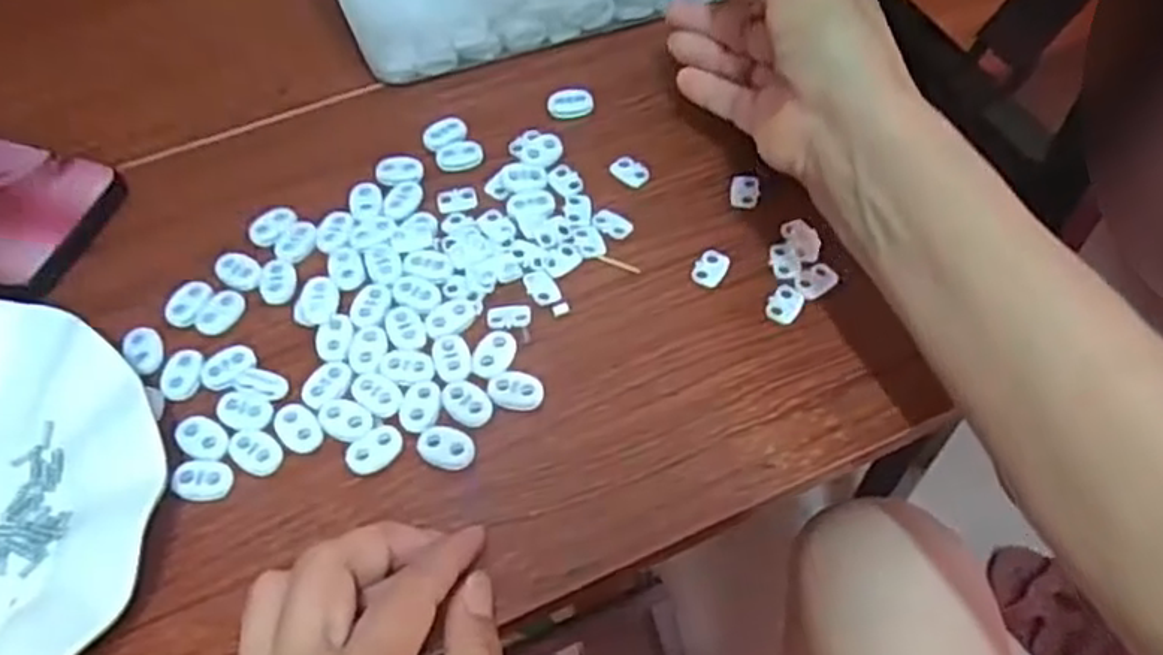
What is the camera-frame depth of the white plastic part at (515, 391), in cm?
36.8
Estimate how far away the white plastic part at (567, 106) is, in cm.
46.0
